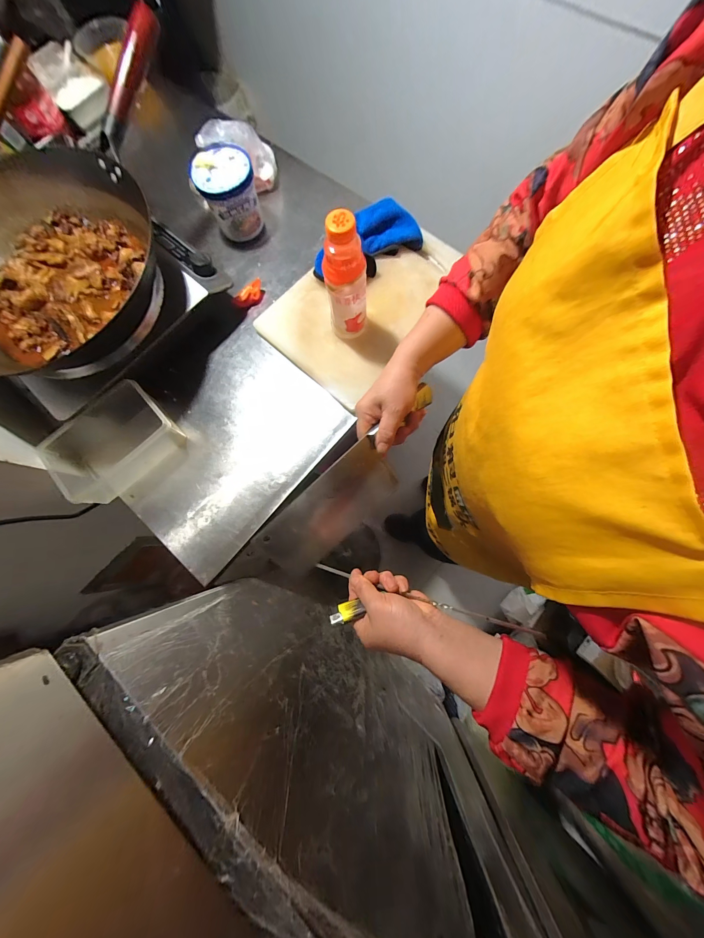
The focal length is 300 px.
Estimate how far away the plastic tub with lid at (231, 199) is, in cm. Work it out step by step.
Edge pixels: (216, 143), (238, 244)
Physical size ≈ 21.4 cm
Apparent size = sqrt((238 - 216)^2 + (244 - 143)^2) = 103 px
Depth = focal length * physical size / apparent size = 300 * 21.4 / 103 = 62.3 cm
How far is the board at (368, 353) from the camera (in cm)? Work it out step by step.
Edge pixels: (425, 232), (313, 381)
Physical size ≈ 36.9 cm
Apparent size = sqrt((425 - 313)^2 + (381 - 232)^2) = 186 px
Depth = focal length * physical size / apparent size = 300 * 36.9 / 186 = 59.5 cm
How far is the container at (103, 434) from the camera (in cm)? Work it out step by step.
Edge pixels: (57, 487), (159, 407)
Physical size ≈ 23.2 cm
Apparent size = sqrt((159 - 57)^2 + (487 - 407)^2) = 130 px
Depth = focal length * physical size / apparent size = 300 * 23.2 / 130 = 53.5 cm
